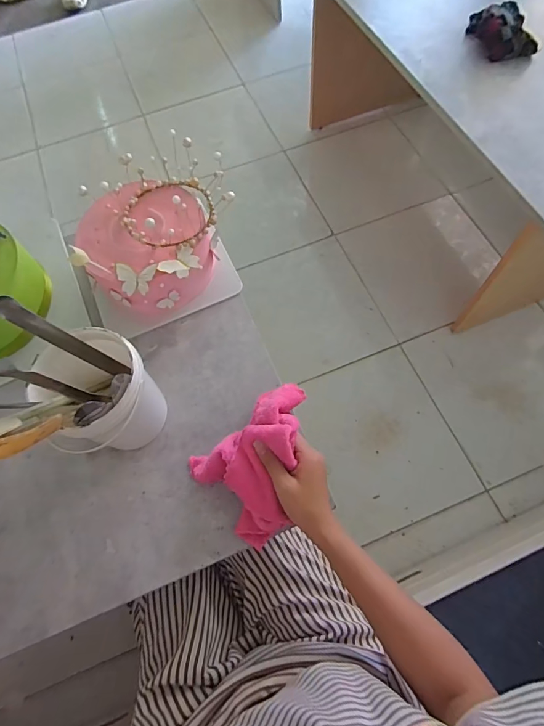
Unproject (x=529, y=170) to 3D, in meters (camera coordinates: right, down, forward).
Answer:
(0.421, -0.315, 0.656)

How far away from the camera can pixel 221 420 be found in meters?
0.524

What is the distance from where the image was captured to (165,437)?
518mm

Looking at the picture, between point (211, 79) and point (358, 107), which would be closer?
point (358, 107)

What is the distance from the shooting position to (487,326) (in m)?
1.062

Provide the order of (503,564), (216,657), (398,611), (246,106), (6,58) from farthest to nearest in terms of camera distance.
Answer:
(6,58)
(246,106)
(503,564)
(216,657)
(398,611)

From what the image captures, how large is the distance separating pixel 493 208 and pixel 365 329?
1.686 feet

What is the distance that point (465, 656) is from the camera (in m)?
0.382

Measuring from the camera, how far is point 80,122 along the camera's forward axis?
5.126 feet

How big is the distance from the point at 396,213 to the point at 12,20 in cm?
199.8

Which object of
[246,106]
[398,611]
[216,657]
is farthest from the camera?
[246,106]

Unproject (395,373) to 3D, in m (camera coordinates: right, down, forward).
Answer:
(0.315, 0.026, 1.028)

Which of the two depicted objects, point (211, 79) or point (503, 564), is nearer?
point (503, 564)

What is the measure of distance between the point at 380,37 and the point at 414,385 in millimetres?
772

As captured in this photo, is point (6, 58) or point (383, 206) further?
point (6, 58)

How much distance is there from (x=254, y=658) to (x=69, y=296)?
55.2cm

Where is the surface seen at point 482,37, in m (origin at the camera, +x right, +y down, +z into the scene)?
(0.401, -0.620, 0.762)

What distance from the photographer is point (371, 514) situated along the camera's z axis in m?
0.910

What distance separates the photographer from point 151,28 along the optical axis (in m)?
1.649

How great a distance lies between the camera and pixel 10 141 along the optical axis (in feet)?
4.771

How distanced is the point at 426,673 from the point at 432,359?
2.584 feet

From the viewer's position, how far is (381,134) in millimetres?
1324

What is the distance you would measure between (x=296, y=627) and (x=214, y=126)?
148.7 cm
